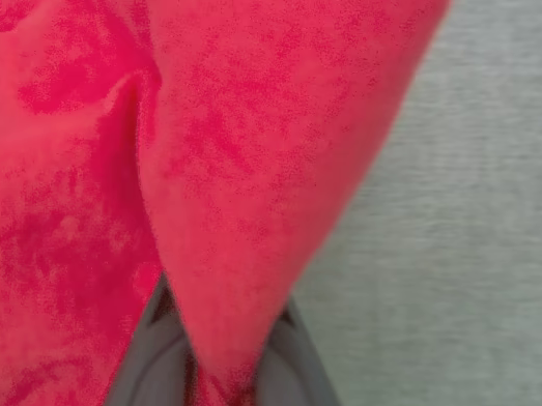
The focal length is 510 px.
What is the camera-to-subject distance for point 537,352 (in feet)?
0.471

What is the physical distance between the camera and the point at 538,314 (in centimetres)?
14.6

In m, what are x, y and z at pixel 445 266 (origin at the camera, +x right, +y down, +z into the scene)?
(0.048, 0.018, 0.147)

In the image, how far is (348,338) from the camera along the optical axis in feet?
0.467

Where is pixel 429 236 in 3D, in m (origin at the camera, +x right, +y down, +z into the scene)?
(0.044, 0.009, 0.149)

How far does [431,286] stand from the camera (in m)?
0.146

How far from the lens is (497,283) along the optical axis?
0.147m

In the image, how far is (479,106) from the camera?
15.8 cm

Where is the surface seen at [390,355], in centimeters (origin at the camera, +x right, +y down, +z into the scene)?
(3.2, 4.2, 14.2)

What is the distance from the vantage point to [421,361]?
14.2cm

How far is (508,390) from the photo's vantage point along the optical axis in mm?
141

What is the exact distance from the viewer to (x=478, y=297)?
0.479ft
